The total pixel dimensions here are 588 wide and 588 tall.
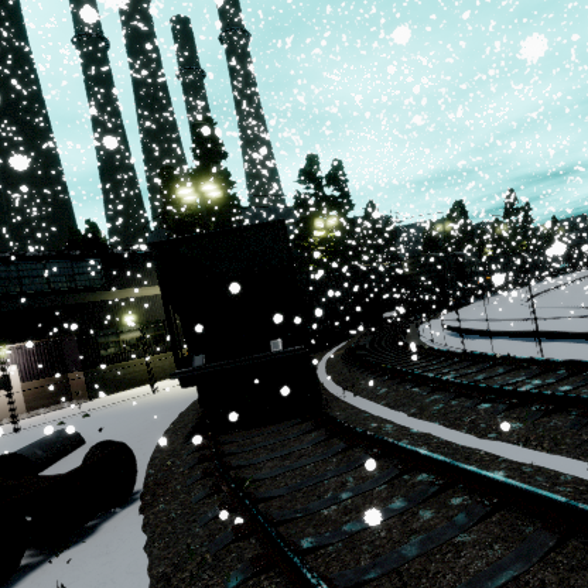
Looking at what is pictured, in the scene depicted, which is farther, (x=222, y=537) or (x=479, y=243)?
(x=479, y=243)

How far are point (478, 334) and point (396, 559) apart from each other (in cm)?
1669

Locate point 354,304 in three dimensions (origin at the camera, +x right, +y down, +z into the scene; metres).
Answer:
(4.65, 0.89, 33.38)

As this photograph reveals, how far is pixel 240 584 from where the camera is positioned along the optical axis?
3.85 metres

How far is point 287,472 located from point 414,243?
74.7m

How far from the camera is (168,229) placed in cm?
4317

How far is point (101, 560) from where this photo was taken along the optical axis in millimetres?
5252

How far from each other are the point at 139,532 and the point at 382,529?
3.29 m

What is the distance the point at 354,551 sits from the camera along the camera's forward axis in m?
3.96

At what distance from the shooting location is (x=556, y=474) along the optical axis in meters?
4.68

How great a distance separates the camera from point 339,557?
12.8 feet

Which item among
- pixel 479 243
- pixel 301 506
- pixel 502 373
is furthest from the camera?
pixel 479 243

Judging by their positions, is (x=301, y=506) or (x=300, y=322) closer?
(x=301, y=506)

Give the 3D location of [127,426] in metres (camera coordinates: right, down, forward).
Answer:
(-4.88, 4.01, 13.94)

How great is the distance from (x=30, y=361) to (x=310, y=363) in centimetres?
1490

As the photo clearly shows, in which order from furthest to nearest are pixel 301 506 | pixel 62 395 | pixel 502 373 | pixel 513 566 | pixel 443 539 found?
1. pixel 62 395
2. pixel 502 373
3. pixel 301 506
4. pixel 443 539
5. pixel 513 566

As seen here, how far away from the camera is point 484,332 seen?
1821 centimetres

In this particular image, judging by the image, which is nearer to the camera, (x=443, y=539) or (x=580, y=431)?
(x=443, y=539)

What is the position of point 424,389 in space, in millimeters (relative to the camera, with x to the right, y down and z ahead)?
(2899, 2109, 9551)

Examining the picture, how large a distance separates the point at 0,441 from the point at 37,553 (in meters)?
12.4

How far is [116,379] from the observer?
2525 cm

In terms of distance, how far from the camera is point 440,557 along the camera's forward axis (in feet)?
11.7

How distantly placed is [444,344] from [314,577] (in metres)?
15.5
